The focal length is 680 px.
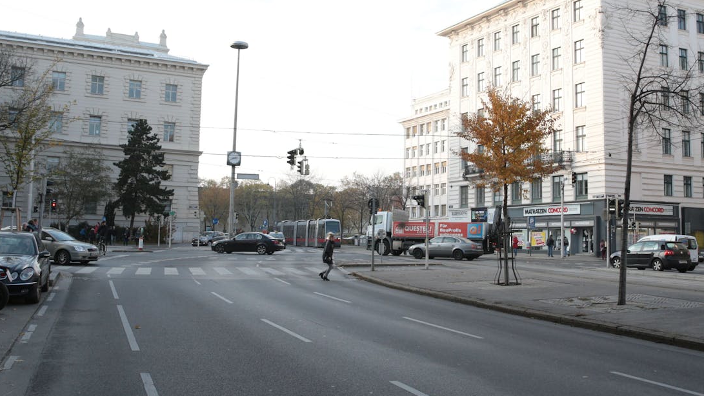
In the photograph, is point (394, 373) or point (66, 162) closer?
point (394, 373)

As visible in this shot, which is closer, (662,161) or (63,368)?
(63,368)

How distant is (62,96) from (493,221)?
42396mm

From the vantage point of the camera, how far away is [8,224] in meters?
62.0

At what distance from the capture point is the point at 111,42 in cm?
7437

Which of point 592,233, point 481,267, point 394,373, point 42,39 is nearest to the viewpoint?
point 394,373

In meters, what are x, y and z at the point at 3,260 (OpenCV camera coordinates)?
(-7.14, 1.27, 14.29)

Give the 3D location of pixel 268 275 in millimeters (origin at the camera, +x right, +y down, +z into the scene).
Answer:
(-3051, 2803, 25170)

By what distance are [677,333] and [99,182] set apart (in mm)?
54100

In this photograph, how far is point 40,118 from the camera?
133 ft

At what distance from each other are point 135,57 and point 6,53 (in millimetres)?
21310

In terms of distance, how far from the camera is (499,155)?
24.0m

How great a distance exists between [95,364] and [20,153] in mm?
34490

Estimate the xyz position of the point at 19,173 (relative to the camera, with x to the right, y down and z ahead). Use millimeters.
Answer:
(-18750, -1395, 39100)

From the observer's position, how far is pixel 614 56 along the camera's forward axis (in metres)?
51.8

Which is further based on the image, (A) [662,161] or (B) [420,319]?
(A) [662,161]

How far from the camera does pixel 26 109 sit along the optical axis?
41.2 m

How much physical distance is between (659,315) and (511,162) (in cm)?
1120

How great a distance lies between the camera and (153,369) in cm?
827

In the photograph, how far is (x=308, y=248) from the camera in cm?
5941

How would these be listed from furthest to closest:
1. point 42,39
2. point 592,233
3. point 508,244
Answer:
point 42,39 > point 592,233 > point 508,244

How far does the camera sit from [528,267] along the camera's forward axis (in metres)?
30.8

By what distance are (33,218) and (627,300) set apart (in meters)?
54.3
